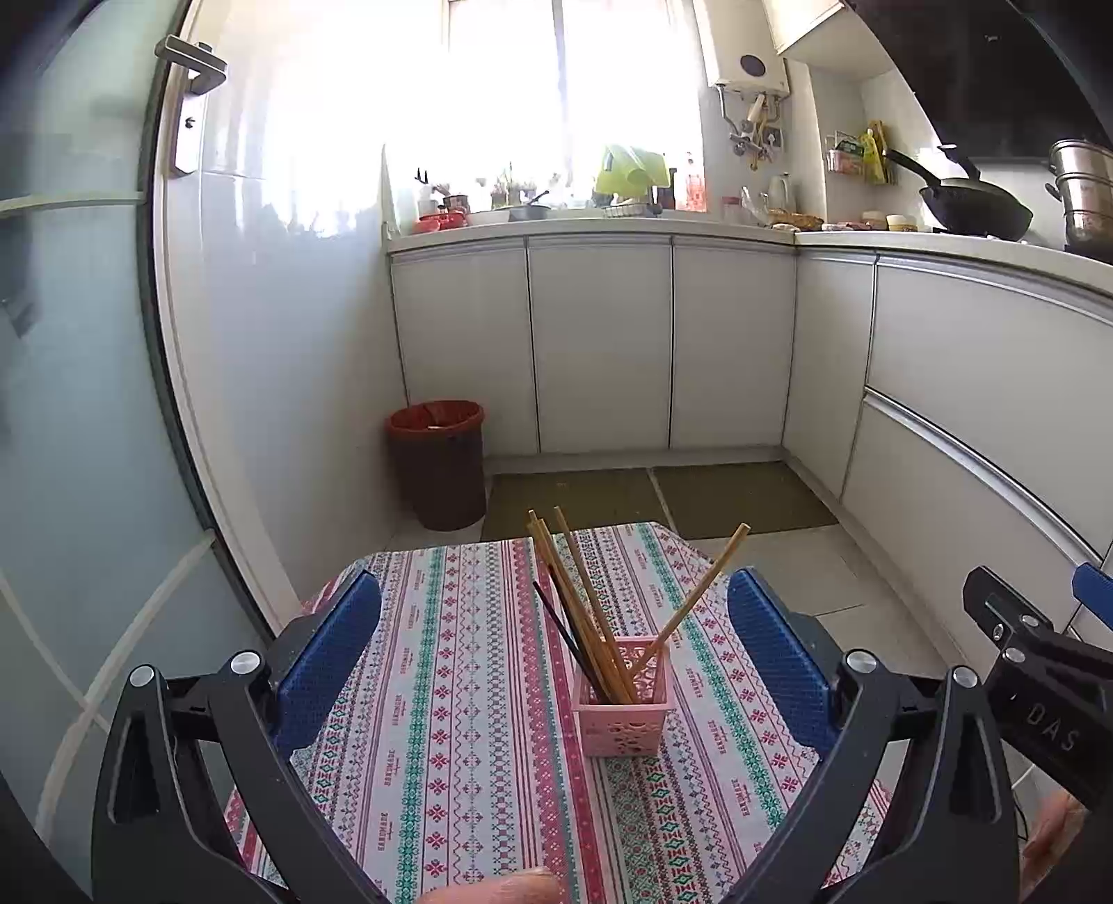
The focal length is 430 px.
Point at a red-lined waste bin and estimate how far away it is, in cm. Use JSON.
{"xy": [435, 441], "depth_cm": 102.6}
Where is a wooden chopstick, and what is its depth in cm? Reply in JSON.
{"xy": [678, 616], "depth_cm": 32.7}
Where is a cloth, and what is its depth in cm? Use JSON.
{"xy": [446, 767], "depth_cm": 31.6}
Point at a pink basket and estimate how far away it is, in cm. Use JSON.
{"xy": [609, 729], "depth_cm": 29.9}
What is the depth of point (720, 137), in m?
1.336
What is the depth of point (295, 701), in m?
0.063
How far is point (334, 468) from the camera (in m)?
0.827
